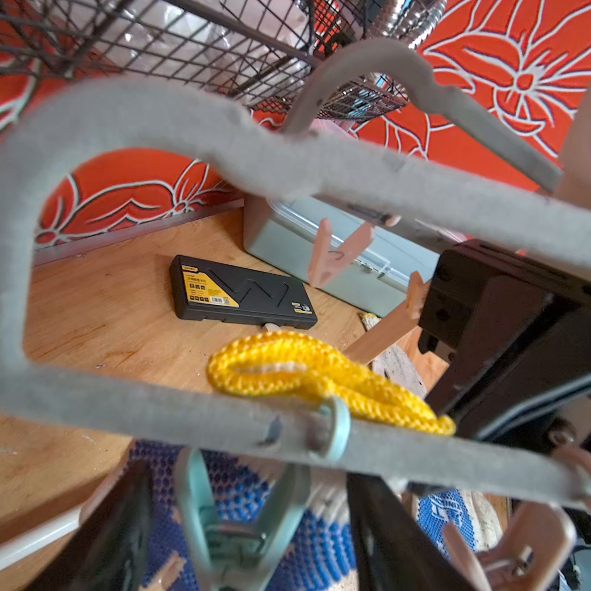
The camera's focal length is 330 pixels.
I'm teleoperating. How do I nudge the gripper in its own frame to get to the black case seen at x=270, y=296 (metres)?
Right: 0.036 metres, then down: 0.163 metres, then forward: 0.400 metres.
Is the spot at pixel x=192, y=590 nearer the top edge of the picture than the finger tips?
No.
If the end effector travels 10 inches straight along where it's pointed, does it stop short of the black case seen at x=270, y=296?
Yes.
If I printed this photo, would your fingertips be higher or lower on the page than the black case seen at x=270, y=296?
Lower.
